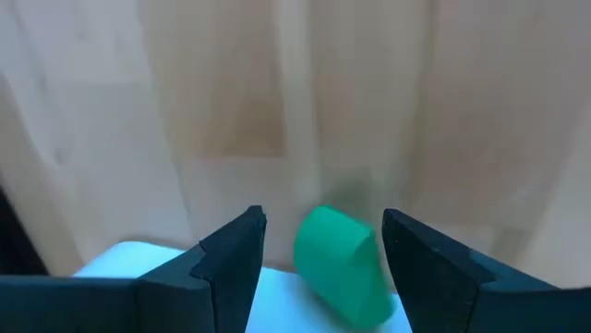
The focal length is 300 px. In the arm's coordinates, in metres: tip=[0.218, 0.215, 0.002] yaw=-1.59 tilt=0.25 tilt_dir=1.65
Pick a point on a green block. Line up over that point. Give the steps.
Green block: at (337, 264)
Spot straight below the gripper: (327, 216)
Gap right in the image ≈ 0.006 m
Gap up in the image ≈ -0.013 m
Image right, in the arm's axes = (cos(yaw), sin(yaw)) = (cos(-1.59), sin(-1.59)) = (-0.019, -1.000)
Image up, in the arm's axes = (-sin(yaw), cos(yaw)) = (1.000, -0.019)
Move = gap right × image right + gap up × image up = 0.006 × (-0.019, -1.000) + (-0.013) × (1.000, -0.019) = (-0.013, -0.006) m
New position = tip + move = (0.218, 0.215) + (-0.013, -0.006) = (0.205, 0.209) m
Distance to move = √((-0.013)² + (-0.006)²) = 0.014 m
Lined up already (within 0.02 m)? 0.014 < 0.02, so yes
